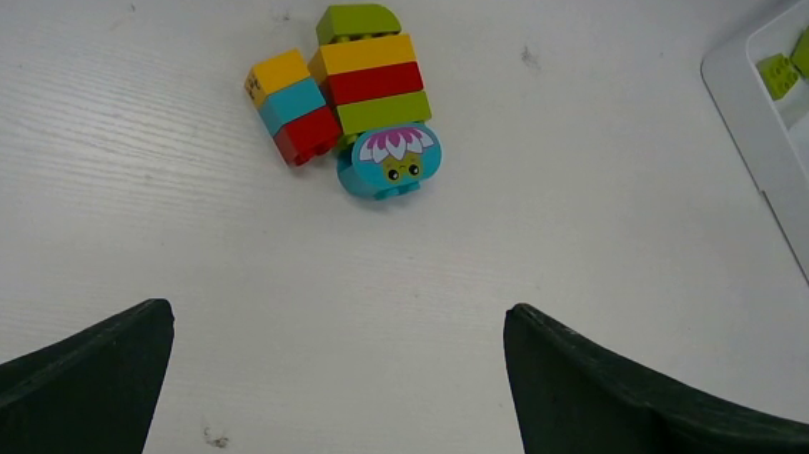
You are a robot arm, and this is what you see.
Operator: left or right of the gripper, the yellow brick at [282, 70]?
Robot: left
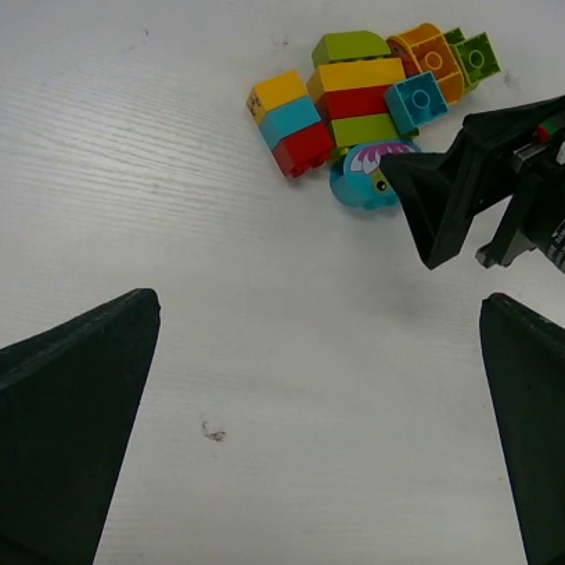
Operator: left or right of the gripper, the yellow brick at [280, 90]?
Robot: left
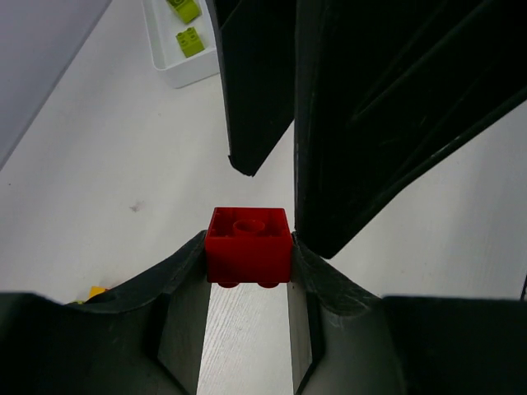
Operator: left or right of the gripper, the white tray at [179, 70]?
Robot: left
